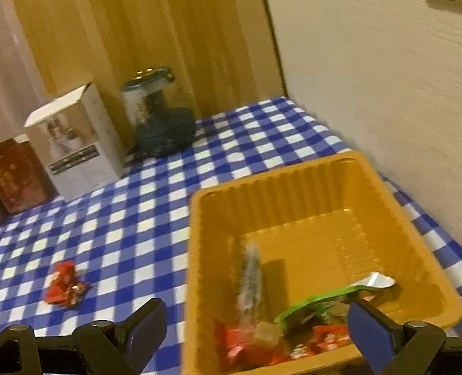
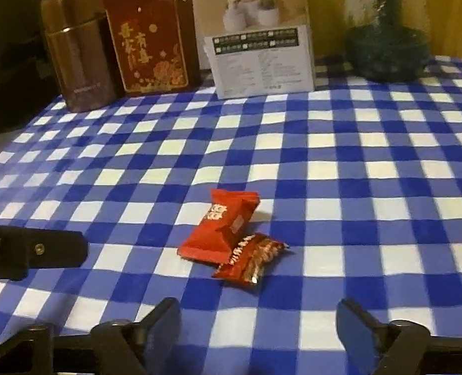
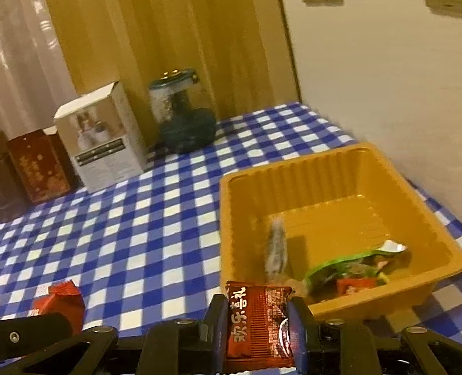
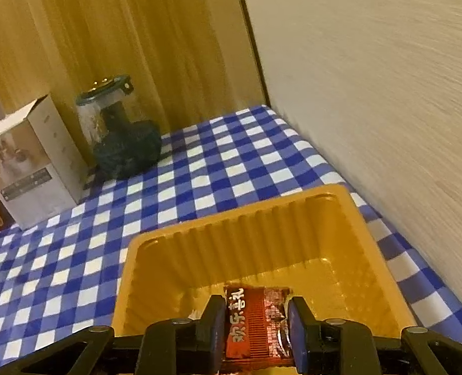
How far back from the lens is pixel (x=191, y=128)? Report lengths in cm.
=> 74
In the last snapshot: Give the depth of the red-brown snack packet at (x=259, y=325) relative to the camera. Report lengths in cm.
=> 13
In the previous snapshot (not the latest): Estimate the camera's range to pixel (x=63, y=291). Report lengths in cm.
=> 18
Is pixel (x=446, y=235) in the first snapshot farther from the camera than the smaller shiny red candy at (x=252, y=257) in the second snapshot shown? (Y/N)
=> Y.
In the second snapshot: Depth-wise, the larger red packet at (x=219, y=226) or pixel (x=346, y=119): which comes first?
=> larger red packet at (x=219, y=226)
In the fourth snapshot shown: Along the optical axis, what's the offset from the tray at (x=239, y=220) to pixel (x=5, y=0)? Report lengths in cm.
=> 19
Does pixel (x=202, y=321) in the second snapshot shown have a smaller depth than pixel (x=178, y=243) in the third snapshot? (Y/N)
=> Y.
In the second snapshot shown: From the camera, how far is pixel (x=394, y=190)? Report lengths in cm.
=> 29
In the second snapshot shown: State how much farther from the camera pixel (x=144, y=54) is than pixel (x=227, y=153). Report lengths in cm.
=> 13
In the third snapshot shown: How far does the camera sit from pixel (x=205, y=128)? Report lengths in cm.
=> 77
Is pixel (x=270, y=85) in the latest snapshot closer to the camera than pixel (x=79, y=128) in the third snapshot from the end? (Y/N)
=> N.
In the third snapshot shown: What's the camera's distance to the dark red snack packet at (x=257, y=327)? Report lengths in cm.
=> 13
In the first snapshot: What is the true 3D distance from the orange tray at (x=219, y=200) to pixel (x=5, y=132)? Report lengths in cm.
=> 153
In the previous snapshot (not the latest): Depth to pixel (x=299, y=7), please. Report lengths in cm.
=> 70
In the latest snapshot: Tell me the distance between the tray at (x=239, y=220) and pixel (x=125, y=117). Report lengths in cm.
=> 34
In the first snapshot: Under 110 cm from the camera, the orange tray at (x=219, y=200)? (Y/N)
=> Y.
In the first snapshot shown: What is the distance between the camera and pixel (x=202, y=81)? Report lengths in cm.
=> 80
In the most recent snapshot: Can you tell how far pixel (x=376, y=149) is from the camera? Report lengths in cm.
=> 35
